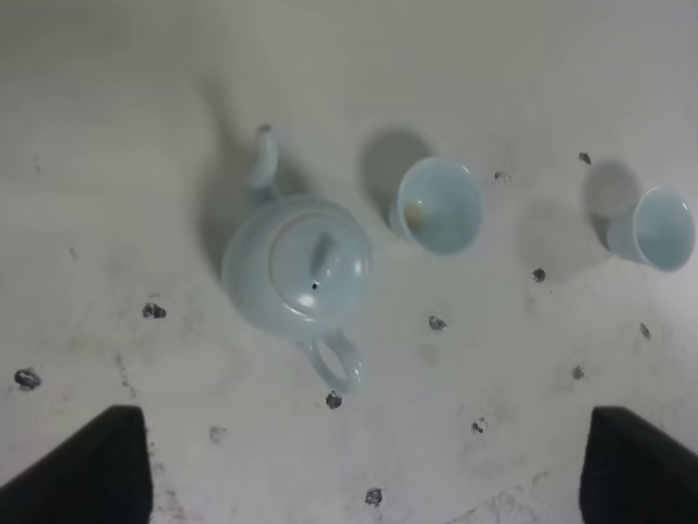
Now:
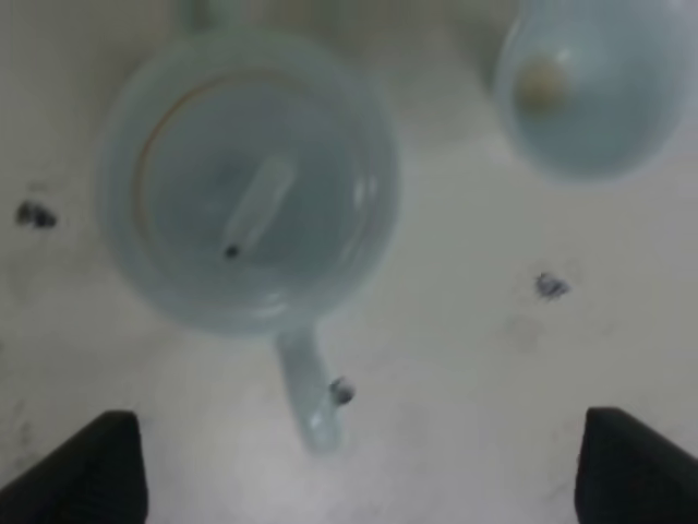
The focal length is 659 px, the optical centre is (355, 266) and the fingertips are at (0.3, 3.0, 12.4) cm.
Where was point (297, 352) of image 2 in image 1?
[337, 342]
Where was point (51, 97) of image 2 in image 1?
[160, 240]
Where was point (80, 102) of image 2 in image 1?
[176, 241]
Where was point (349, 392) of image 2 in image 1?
[339, 399]
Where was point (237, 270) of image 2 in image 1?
[318, 294]
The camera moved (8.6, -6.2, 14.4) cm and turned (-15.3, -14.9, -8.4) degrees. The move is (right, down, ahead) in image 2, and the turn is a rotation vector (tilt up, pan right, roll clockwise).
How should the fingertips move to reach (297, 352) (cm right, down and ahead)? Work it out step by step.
Match in image 1: (337, 342)
Lens distortion: small
Corrected for the turn = (337, 342) rotated by (15.3, 14.9, 8.4) degrees = (514, 174)
Parallax in x = 514 - 297 = 217 px
Pixels from centre = 514 - 355 = 159 px
Depth = (focal length * move right - pixels from centre * move ahead) / parallax = (659 * 8.6 - 159 * 14.4) / 217 = (5667.4 - 2289.6) / 217 = 3377.8 / 217 = 15.6 cm
Right of the camera = (x - centre x) * depth / focal length = (297 - 355) * 15.6 / 659 = -1.4 cm
Down from the camera = (y - centre y) * depth / focal length = (352 - 266) * 15.6 / 659 = 2.0 cm
From the fingertips = (right, down, depth) - fingertips = (-1.4, 2.0, 15.6) - (0.3, 3.0, 12.4) = (-1.7, -1.0, 3.2) cm
If I closed now, would that point be between the fingertips? no
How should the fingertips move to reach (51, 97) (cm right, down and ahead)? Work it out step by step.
Match in image 1: (160, 240)
Lens distortion: small
Corrected for the turn = (160, 240) rotated by (15.3, 14.9, 8.4) degrees = (351, 45)
Parallax in x = 351 - 51 = 300 px
Pixels from centre = 351 - 355 = -4 px
Depth = (focal length * move right - pixels from centre * move ahead) / parallax = (659 * 8.6 - (-4) * 14.4) / 300 = (5667.4 - (-57.6)) / 300 = 5725 / 300 = 19.1 cm
Right of the camera = (x - centre x) * depth / focal length = (51 - 355) * 19.1 / 659 = -8.8 cm
Down from the camera = (y - centre y) * depth / focal length = (97 - 266) * 19.1 / 659 = -4.9 cm
From the fingertips = (right, down, depth) - fingertips = (-8.8, -4.9, 19.1) - (0.3, 3.0, 12.4) = (-9.1, -7.9, 6.7) cm
If I closed now, would that point be between the fingertips? no
